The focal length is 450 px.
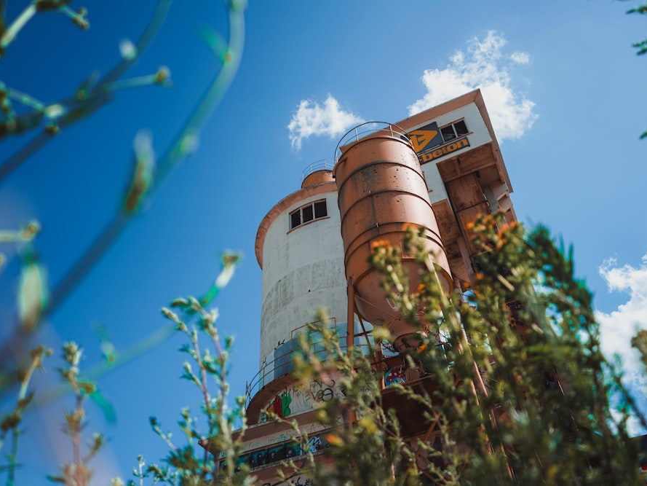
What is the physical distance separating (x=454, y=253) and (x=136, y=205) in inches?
549

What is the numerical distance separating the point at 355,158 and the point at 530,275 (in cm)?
718

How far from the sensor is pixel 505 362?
2.89 m

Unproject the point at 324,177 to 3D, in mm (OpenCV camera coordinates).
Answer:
(64, -2851, 19504)

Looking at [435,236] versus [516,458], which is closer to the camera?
[516,458]

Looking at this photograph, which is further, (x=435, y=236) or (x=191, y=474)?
(x=435, y=236)

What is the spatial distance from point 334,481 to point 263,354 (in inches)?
471

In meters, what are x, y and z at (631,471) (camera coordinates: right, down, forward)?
(1.62, 1.20, 2.39)

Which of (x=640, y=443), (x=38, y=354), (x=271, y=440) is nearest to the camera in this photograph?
(x=38, y=354)

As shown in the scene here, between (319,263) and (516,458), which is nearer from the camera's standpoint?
(516,458)

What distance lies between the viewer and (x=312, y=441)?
1058 cm

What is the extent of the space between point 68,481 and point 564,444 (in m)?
2.78

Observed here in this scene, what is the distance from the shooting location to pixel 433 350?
126 inches

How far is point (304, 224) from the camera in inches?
663

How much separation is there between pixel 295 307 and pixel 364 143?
6.42 metres

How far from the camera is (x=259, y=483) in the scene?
10.6 m

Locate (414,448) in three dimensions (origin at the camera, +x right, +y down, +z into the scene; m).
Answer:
(1.72, 3.87, 8.48)

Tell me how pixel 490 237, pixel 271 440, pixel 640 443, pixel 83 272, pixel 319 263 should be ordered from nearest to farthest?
pixel 83 272 → pixel 640 443 → pixel 490 237 → pixel 271 440 → pixel 319 263

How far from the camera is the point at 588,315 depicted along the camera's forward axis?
2.79 metres

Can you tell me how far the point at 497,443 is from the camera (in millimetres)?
2830

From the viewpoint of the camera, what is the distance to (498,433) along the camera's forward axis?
2.83 metres

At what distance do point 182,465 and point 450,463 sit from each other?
2.21 m

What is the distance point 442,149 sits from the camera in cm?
1523
